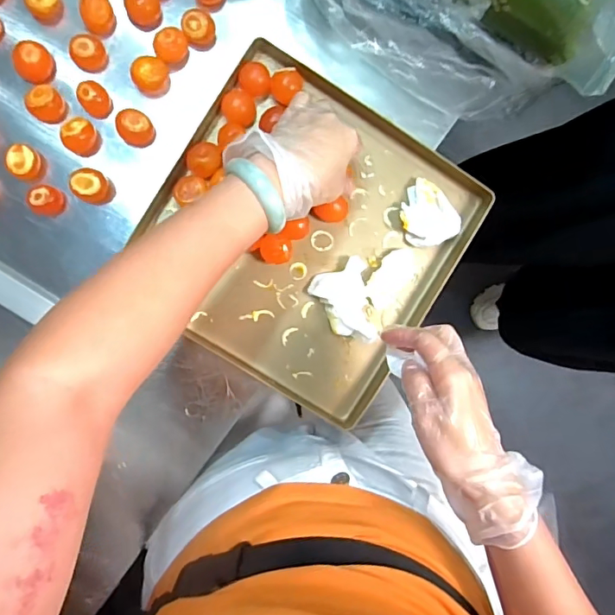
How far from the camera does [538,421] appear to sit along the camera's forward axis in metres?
1.486

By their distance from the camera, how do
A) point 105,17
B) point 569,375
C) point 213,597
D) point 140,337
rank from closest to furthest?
1. point 140,337
2. point 213,597
3. point 105,17
4. point 569,375

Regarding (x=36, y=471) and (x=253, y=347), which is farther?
(x=253, y=347)

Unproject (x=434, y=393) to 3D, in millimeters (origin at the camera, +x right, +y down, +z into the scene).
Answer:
(92, 62, 349)

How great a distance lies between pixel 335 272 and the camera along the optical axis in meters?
0.493

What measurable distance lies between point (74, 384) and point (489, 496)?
0.265 meters

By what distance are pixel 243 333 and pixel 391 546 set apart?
0.790 ft

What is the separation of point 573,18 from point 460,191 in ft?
0.562

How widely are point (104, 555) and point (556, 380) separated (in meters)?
1.321

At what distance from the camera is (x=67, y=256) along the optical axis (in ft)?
1.579

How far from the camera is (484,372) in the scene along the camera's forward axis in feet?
4.827

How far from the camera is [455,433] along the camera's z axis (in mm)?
328

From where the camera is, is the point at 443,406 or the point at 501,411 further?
the point at 501,411

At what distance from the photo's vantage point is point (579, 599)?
1.040ft

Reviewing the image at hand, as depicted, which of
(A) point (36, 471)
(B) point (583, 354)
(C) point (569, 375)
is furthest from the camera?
(C) point (569, 375)

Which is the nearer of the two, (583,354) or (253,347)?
(253,347)

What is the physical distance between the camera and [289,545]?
35.0cm

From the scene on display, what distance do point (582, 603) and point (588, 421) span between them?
1383 millimetres

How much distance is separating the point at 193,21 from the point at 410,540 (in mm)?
489

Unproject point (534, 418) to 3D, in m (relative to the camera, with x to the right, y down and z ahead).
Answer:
(0.692, 0.339, 1.482)

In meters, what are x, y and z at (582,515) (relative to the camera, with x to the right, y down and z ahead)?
(0.894, 0.675, 1.578)

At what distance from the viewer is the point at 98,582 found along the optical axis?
495 millimetres

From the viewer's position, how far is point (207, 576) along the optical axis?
337 mm
